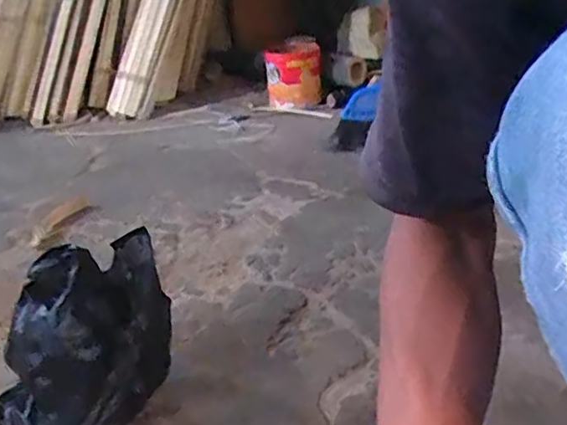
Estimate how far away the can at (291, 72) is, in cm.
161.7
